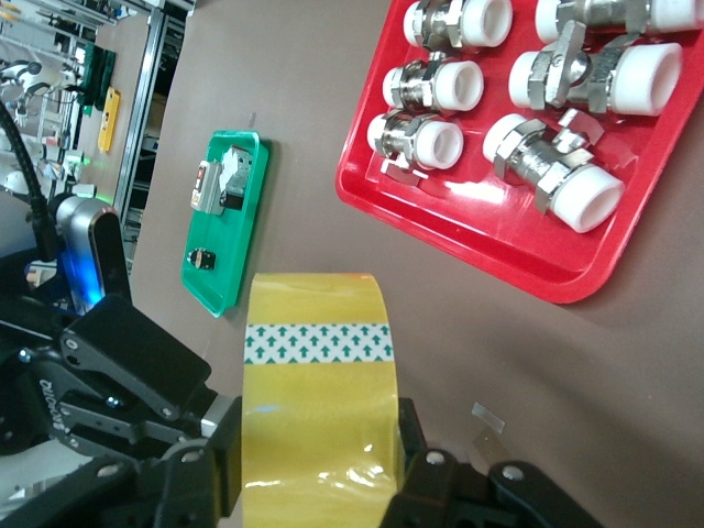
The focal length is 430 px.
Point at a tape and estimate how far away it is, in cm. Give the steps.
Location: (321, 393)
Edge pixels: (243, 400), (397, 400)
Span in the image = 397 - 243 = 154 px
Physical span ~ 4.9 cm
Depth = focal length * physical span / span in the image = 430 * 4.9 / 154 = 13.7 cm
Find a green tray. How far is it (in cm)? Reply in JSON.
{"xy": [223, 235], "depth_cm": 83.2}
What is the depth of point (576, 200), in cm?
27.3
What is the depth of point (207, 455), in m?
0.117
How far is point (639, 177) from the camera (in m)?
0.259
